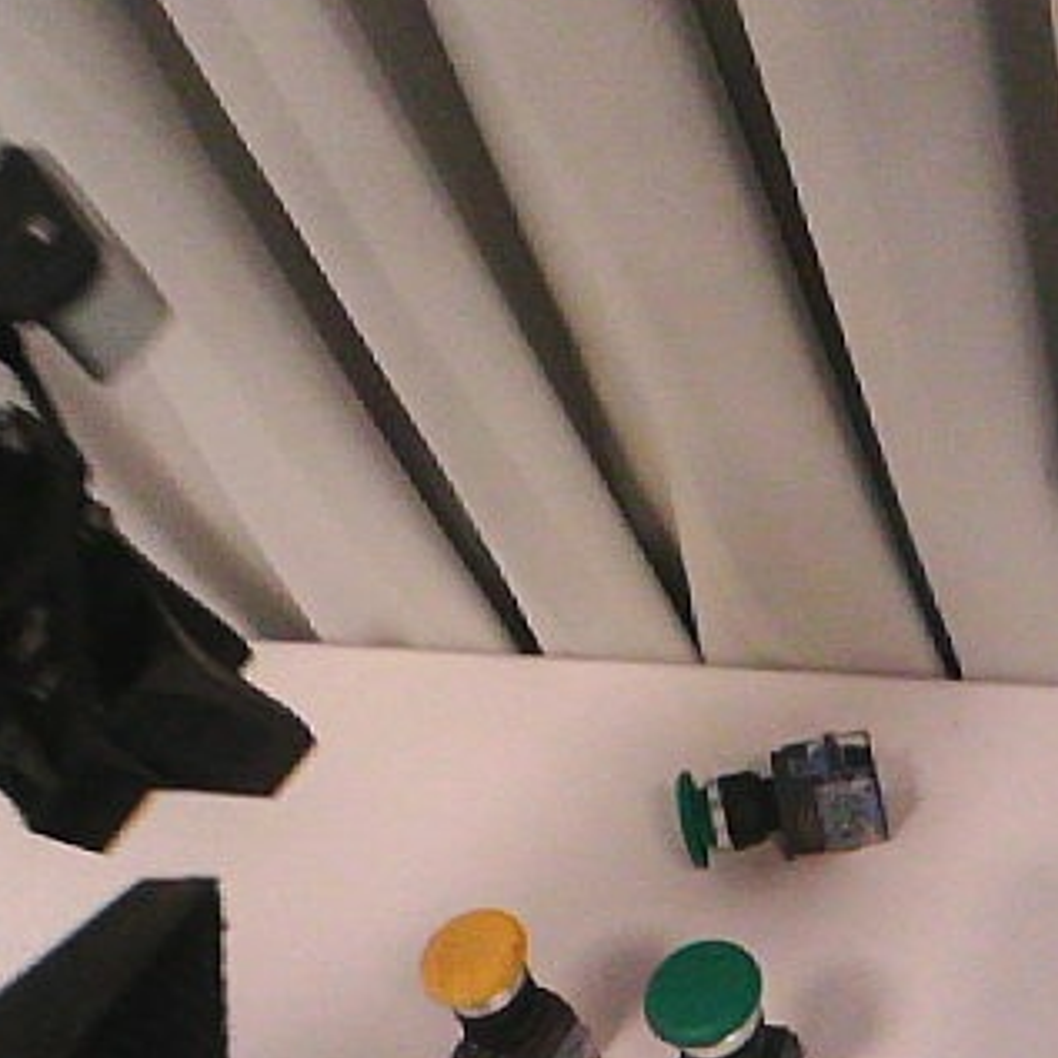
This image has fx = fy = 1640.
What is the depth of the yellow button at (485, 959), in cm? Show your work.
Actual span ≈ 3.5 cm
Edge pixels: (422, 959), (525, 959)
Span in pixels = 525 - 422 = 103 px
Depth = focal length · actual span / span in pixels = 1640 · 3.5 / 103 = 55.7 cm
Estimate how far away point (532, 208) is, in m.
0.59
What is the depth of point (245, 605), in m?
0.88
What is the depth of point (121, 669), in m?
0.38
